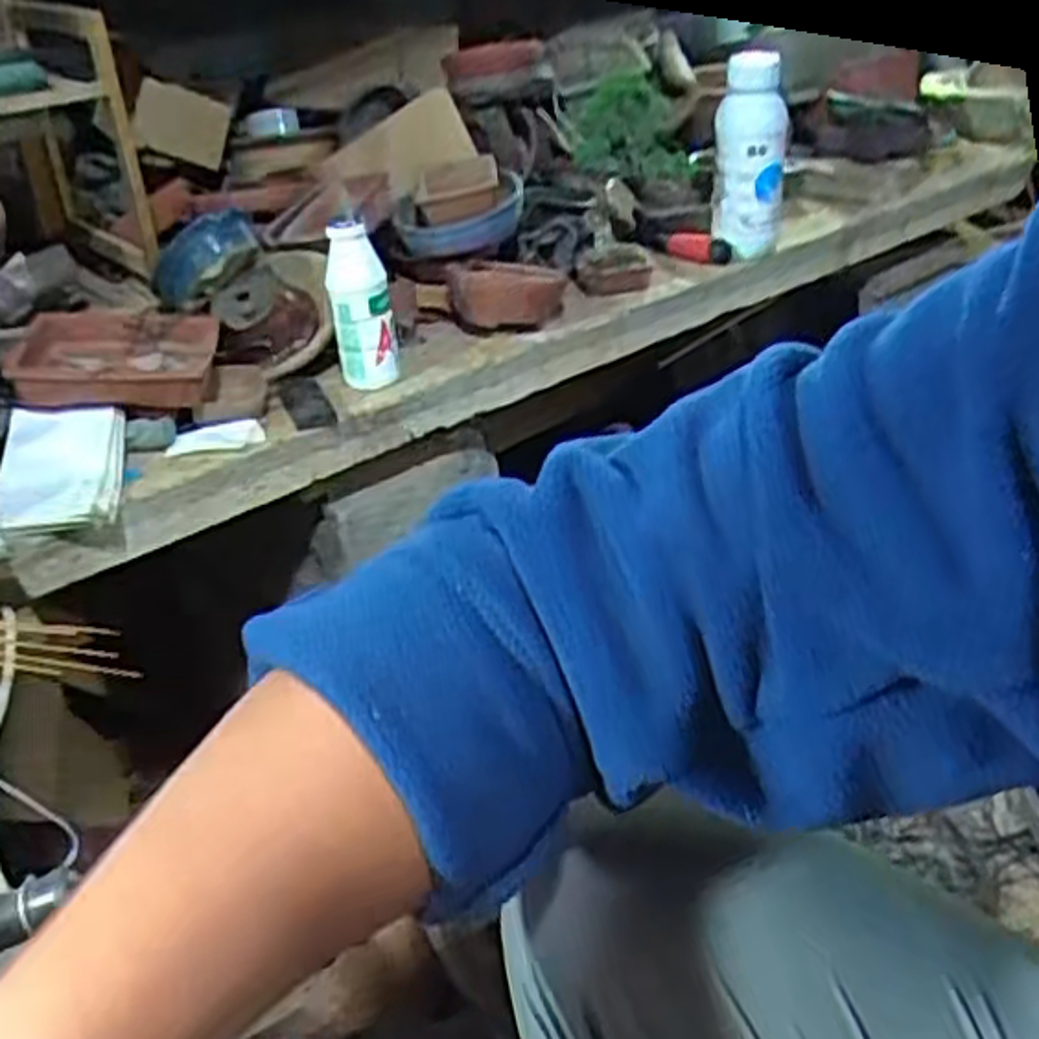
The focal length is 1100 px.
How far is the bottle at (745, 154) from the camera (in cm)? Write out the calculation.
Opposite edges: (754, 49), (746, 260)
True size ~ 20.5 cm
Apparent size = sqrt((754 - 746)**2 + (260 - 49)**2) = 211 px
Depth = focal length * true size / apparent size = 1100 * 20.5 / 211 = 106.9 cm
